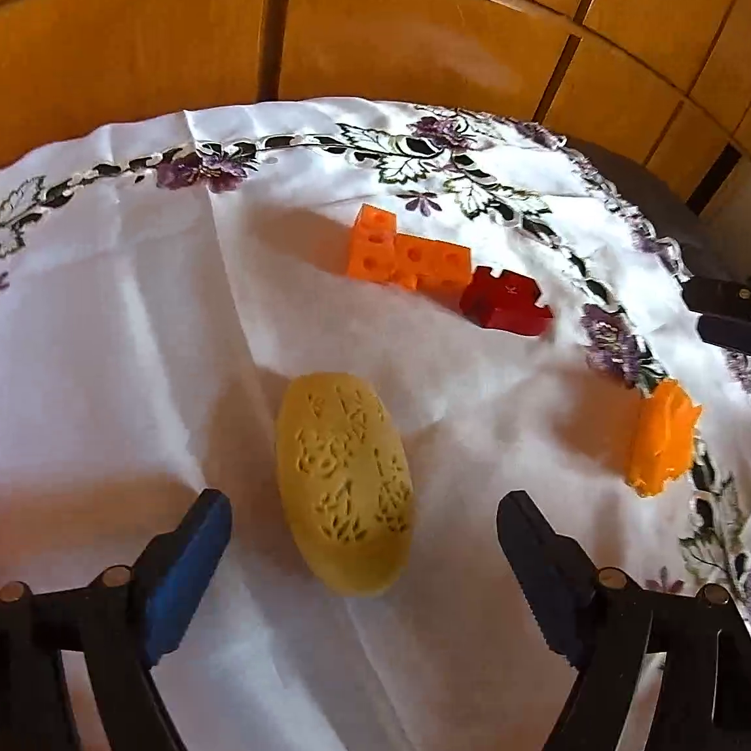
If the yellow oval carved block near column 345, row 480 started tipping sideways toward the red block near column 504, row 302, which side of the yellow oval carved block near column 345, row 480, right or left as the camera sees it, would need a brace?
right

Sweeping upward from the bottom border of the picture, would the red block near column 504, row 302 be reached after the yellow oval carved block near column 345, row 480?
yes

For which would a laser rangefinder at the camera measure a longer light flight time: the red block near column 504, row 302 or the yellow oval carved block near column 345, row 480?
the red block

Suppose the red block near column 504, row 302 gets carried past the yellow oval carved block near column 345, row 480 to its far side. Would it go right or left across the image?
left

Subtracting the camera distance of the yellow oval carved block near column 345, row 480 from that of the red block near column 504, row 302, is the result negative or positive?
positive

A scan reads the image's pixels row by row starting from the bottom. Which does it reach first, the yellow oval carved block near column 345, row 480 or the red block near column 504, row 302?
the yellow oval carved block

